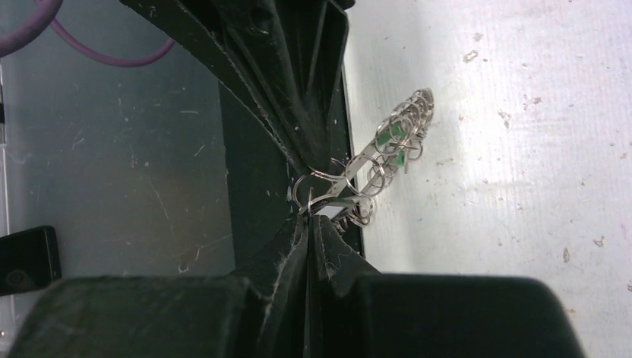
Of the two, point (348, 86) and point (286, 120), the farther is point (348, 86).
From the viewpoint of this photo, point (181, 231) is 36.8 centimetres away.
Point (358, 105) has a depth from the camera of 30.6 centimetres.
